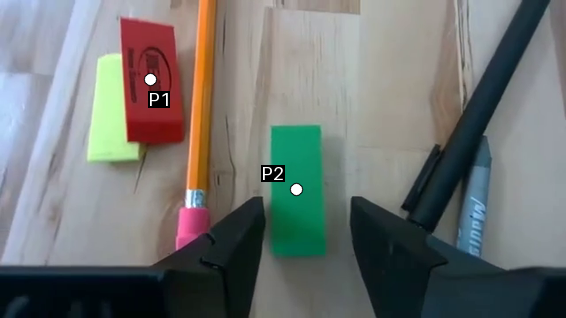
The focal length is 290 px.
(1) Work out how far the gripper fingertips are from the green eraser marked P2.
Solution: 17 mm, roughly.
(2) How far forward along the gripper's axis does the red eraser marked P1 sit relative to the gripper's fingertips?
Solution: 13 mm ahead.
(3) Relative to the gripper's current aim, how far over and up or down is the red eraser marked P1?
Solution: About 60 mm left and 48 mm up.
